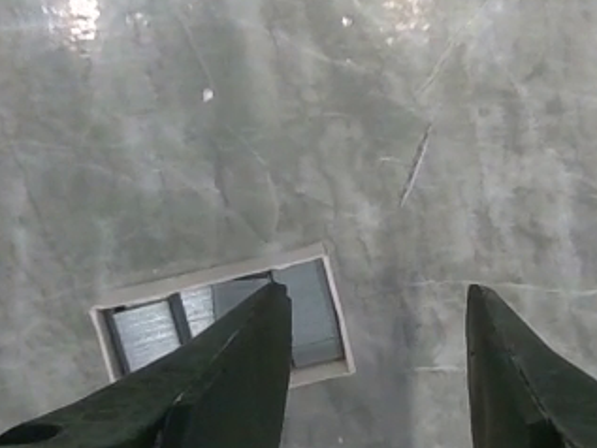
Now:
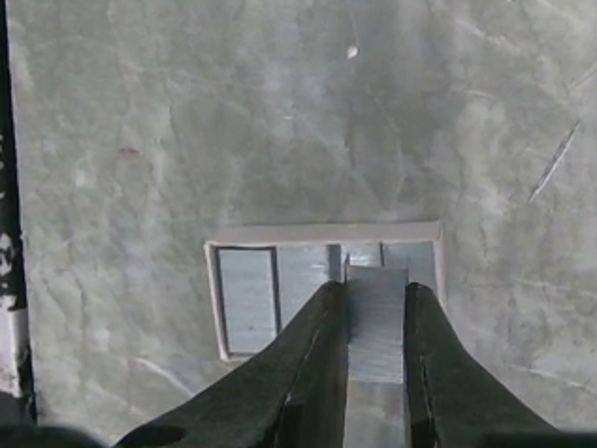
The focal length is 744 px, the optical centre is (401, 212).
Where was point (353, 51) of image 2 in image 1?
[208, 94]
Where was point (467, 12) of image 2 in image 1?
[311, 41]
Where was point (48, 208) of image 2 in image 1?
out of view
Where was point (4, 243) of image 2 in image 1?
out of view
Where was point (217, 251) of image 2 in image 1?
[106, 315]
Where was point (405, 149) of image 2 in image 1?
[276, 179]
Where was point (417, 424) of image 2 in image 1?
on the gripper
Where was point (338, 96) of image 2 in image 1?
[200, 140]
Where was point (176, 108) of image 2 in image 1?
[31, 180]
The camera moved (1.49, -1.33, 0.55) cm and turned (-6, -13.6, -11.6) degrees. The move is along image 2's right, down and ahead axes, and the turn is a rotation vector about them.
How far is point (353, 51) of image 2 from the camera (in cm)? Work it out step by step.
In image 1: (208, 94)
Lens distortion: small
Without the rotation = (208, 94) rotated by (6, 13.6, 11.6) degrees = (420, -2)
Shift in x = 420 - 353 = 67 px
Pixels from centre = 420 - 401 = 19 px
Depth = (focal length * move right - pixels from centre * move ahead) / shift = (744 * 1.49 - 19 * 0.55) / 67 = (1108.56 - 10.45) / 67 = 1098.11 / 67 = 16.4 cm
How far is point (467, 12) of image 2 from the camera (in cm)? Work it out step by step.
In image 1: (311, 41)
Lens distortion: small
Without the rotation = (311, 41) rotated by (6, 13.6, 11.6) degrees = (533, -41)
Shift in x = 533 - 467 = 66 px
Pixels from centre = 533 - 401 = 132 px
Depth = (focal length * move right - pixels from centre * move ahead) / shift = (744 * 1.49 - 132 * 0.55) / 66 = (1108.56 - 72.6) / 66 = 1035.96 / 66 = 15.7 cm
